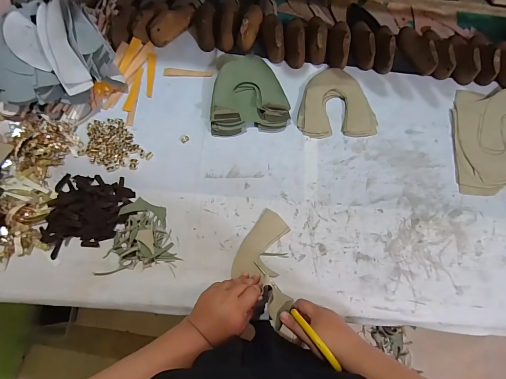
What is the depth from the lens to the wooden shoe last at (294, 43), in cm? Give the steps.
Edge pixels: (294, 18), (296, 69)
Actual size parallel to the image plane ≈ 12.1 cm
Size in the image = √((296 - 294)² + (69 - 18)²) = 51 px
Focal length ≈ 290 px
Depth = focal length × actual size / size in the image = 290 × 12.1 / 51 = 68.8 cm
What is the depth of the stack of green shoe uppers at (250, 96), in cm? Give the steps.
Edge pixels: (236, 56), (236, 135)
Actual size parallel to the image plane ≈ 17.5 cm
Size in the image = 135 - 56 = 79 px
Depth = focal length × actual size / size in the image = 290 × 17.5 / 79 = 64.2 cm
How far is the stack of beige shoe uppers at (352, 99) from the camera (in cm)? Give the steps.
Edge pixels: (296, 122), (377, 122)
Actual size parallel to the image plane ≈ 18.4 cm
Size in the image = 377 - 296 = 81 px
Depth = focal length × actual size / size in the image = 290 × 18.4 / 81 = 65.9 cm
